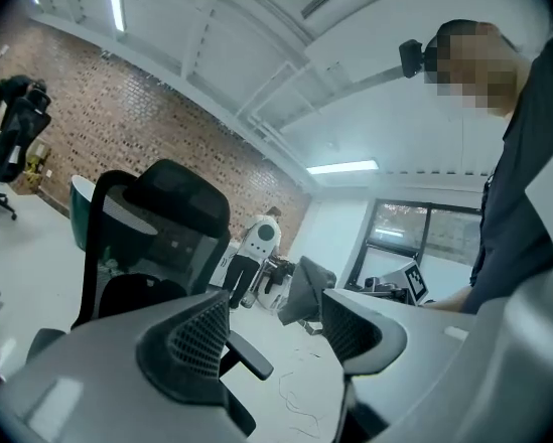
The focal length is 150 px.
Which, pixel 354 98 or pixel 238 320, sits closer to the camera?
pixel 354 98

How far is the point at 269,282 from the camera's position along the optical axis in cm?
259.6

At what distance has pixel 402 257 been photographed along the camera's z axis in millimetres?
2058

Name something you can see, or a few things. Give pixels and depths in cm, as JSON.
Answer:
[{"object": "chair", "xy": [144, 233], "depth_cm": 40.1}]

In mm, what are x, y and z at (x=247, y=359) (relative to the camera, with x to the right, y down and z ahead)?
(-100, 476, 413)

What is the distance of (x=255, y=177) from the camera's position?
9.136 feet

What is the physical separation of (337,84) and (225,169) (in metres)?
2.05

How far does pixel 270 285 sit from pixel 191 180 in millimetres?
2455

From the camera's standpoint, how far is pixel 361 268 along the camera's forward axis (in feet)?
8.23

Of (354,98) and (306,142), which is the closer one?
(354,98)

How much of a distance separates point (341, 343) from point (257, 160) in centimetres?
297.1

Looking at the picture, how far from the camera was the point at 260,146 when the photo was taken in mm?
2655

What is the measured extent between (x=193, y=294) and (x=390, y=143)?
8.657 feet

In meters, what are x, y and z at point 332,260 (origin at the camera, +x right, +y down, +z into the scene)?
(1.028, 0.711, 2.643)

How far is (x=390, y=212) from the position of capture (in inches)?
97.12

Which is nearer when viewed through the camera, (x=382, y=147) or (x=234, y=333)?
(x=234, y=333)

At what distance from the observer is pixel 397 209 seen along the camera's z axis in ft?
7.83

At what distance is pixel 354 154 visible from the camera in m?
2.27
